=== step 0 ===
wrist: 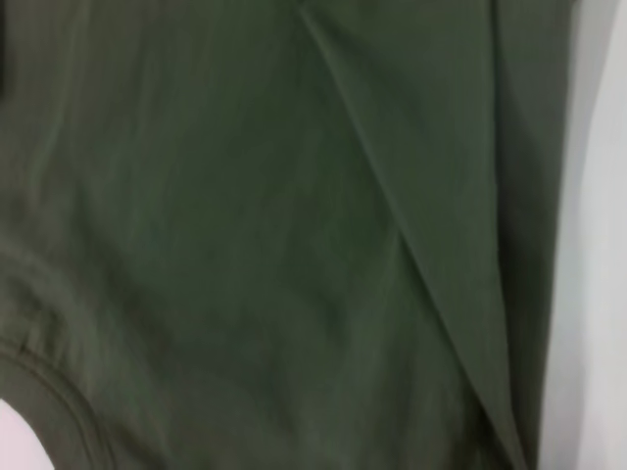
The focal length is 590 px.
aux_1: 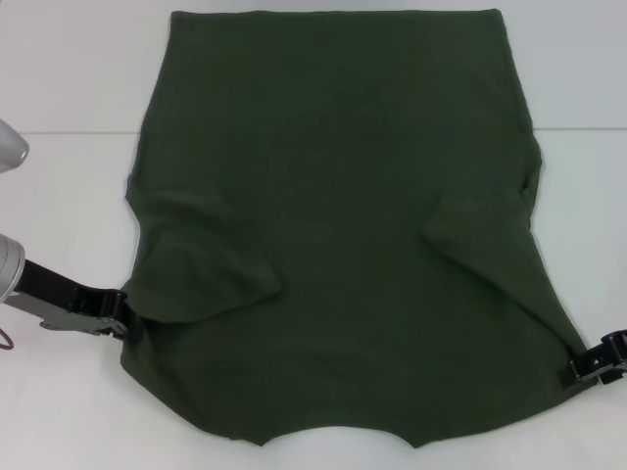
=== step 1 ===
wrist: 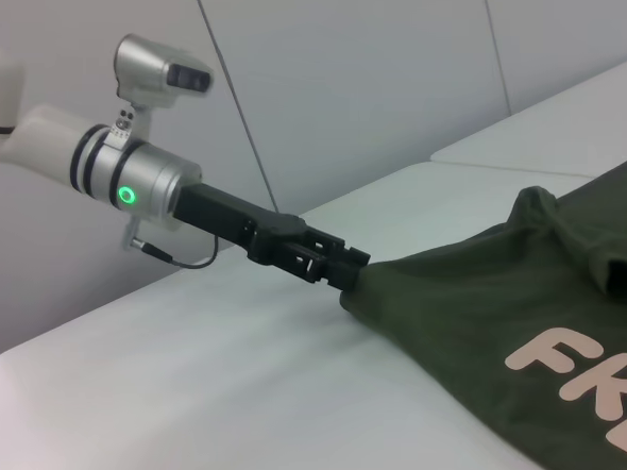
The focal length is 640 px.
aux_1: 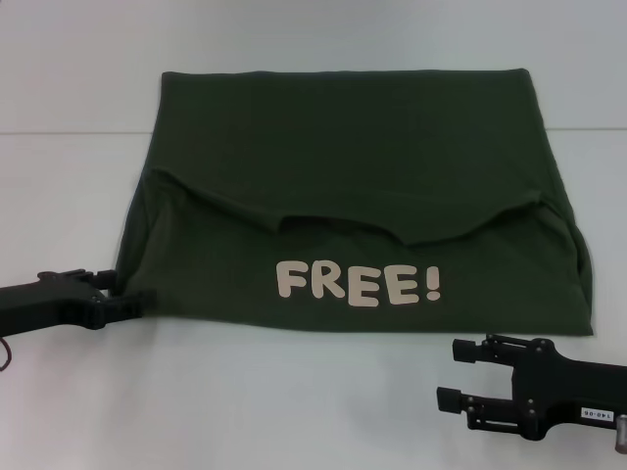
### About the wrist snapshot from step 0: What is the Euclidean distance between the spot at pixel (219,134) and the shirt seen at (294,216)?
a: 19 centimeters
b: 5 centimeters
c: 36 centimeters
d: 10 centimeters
b

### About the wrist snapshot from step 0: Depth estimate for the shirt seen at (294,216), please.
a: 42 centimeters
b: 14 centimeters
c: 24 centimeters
c

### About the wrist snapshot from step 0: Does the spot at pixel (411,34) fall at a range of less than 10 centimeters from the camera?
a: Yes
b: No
b

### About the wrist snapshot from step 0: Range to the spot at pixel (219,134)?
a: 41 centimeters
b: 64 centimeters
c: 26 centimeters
c

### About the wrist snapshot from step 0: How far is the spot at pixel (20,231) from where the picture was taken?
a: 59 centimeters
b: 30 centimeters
b

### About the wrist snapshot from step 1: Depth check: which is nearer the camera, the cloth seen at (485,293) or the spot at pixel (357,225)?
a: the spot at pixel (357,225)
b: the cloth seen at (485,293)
b

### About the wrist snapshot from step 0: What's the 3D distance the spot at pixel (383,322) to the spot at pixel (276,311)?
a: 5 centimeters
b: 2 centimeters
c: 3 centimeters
a

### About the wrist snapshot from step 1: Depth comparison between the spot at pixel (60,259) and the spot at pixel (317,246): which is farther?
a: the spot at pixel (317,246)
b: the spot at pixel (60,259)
b

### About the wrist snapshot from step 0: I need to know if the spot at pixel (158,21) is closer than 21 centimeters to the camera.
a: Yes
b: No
b

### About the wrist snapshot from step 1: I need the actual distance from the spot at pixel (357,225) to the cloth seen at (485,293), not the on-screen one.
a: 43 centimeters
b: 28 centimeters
b

